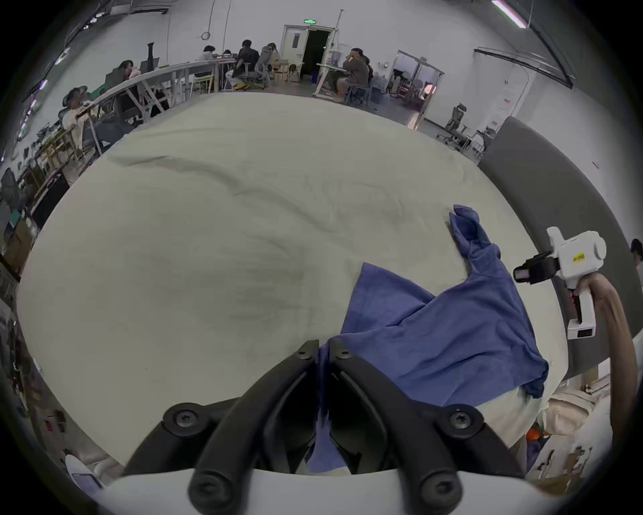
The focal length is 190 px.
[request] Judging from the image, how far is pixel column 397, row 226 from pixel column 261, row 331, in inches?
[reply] Looks like 11.0 in.
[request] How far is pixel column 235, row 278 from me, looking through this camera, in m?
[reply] 0.213 m or so.
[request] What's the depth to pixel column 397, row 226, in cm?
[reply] I'd estimate 32.5 cm.
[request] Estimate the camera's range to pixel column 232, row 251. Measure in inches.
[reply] The depth is 9.1 in.
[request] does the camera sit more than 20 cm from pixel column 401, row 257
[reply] yes
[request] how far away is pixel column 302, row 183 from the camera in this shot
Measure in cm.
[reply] It's about 33.4 cm away.
